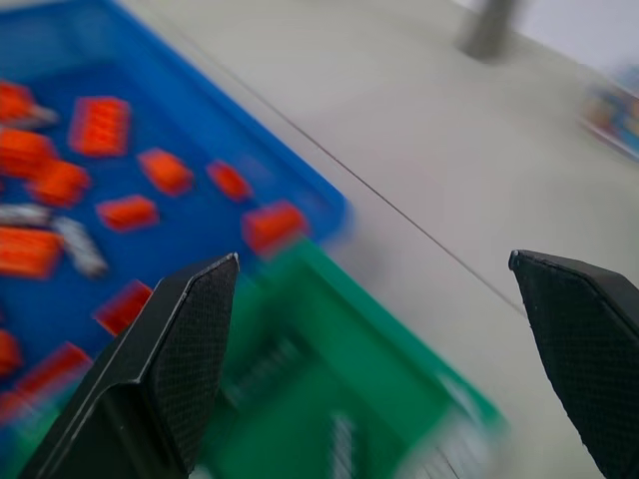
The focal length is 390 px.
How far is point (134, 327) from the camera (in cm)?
6.5
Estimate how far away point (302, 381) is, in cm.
22.1
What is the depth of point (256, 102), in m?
0.39
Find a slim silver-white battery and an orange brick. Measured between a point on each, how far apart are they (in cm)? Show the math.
Slim silver-white battery: at (87, 259), depth ≈ 25.1 cm
Orange brick: at (165, 170), depth ≈ 29.9 cm
Gap across the image ≈ 7.4 cm
Depth gap = 29.9 − 25.1 = 4.8 cm
Distance = √(gap across the image² + depth gap²) = √(7.4² + 4.8²) = 8.8 cm
